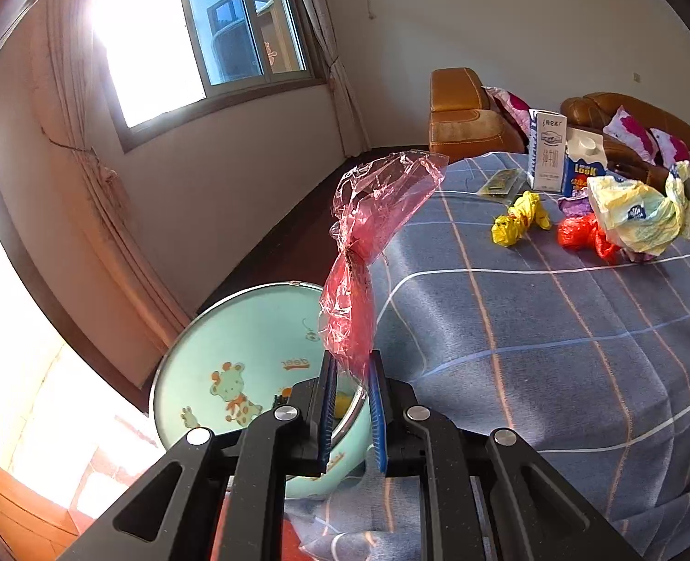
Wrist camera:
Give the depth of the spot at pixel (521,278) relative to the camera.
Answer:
~0.227 m.
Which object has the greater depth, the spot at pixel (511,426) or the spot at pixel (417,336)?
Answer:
The spot at pixel (417,336).
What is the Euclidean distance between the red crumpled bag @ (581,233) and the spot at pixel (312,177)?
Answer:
~1.955 m.
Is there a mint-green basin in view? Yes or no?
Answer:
Yes.
